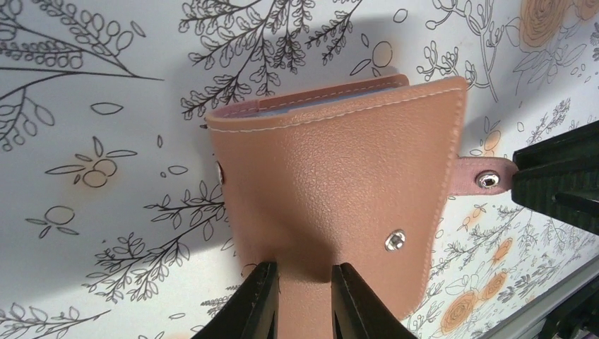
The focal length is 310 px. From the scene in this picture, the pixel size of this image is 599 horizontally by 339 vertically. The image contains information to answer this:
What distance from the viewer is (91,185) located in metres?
0.079

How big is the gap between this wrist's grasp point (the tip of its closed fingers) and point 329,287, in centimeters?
1.2

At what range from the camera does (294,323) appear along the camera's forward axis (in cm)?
10.6

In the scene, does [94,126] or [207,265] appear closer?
[94,126]

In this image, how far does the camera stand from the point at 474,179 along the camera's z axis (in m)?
0.133

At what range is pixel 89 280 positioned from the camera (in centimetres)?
8.8

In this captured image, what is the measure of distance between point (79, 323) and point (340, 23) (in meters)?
0.121

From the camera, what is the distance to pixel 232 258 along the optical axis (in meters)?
0.109

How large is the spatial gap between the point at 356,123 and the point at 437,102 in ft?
0.090

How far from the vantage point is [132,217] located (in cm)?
8.7

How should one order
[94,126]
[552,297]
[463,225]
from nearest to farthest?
[94,126] → [463,225] → [552,297]

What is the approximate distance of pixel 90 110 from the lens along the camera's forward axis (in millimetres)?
73

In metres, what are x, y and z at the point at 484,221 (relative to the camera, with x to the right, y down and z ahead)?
(0.116, 0.033, 0.191)

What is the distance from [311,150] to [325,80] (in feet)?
0.103

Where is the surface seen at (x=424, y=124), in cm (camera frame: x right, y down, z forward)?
(3.7, -1.3, 9.1)

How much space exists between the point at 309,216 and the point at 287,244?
0.037ft

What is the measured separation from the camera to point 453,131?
9.7 cm

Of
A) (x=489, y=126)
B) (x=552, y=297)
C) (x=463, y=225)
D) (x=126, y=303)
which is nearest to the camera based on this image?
(x=126, y=303)

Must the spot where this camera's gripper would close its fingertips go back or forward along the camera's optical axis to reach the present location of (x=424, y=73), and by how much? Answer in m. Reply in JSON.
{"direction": "forward", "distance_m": 0.024}

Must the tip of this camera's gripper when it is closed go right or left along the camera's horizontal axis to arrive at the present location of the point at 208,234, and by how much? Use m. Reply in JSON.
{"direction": "left", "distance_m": 0.032}

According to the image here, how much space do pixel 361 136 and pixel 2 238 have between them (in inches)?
3.68

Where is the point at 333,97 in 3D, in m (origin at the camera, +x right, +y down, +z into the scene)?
(0.011, -0.024, 0.102)

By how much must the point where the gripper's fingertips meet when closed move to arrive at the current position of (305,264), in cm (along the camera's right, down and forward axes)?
(0.0, -0.4, 0.1)

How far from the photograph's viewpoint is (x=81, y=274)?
8.6 cm

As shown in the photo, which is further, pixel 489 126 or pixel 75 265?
pixel 489 126

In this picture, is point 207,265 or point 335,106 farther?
point 207,265
